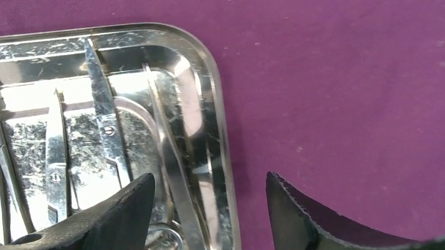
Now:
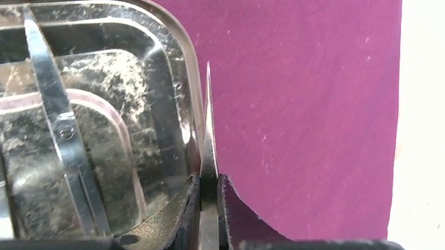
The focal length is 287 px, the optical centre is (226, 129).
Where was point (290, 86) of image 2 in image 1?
[330, 97]
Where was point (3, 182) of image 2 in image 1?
[65, 164]
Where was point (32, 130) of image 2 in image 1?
[88, 127]
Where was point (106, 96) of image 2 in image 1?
[145, 104]
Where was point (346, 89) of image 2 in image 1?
[410, 100]
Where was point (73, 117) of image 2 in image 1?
[115, 119]
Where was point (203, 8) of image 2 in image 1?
[228, 24]
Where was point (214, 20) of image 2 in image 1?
[241, 35]
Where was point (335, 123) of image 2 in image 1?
[395, 139]
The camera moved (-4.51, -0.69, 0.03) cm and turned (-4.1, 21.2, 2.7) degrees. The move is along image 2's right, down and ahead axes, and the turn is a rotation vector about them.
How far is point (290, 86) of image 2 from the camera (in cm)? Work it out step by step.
Same point in image 1: (330, 97)
Lens distortion: small
Without the rotation = (330, 97) rotated by (4.1, -21.2, -2.7) degrees = (218, 76)
Disparity in x = 218 − 290 = -72 px
Pixels from centre = 218 − 226 = -8 px
Depth = (focal length × move right − pixels from centre × move ahead) / disparity = (287 × (-4.51) − (-8) × 0.03) / (-72) = (-1294.37 − (-0.24)) / (-72) = -1294.13 / (-72) = 18.0 cm
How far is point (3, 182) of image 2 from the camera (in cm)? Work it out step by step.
Same point in image 1: (65, 164)
Lens distortion: small
Without the rotation = (65, 164) rotated by (4.1, -21.2, -2.7) degrees = (-117, 165)
Disparity in x = -117 − 3 = -120 px
Pixels from centre = -117 − 226 = -343 px
Depth = (focal length × move right − pixels from centre × move ahead) / disparity = (287 × (-4.51) − (-343) × 0.03) / (-120) = (-1294.37 − (-10.29)) / (-120) = -1284.08 / (-120) = 10.7 cm
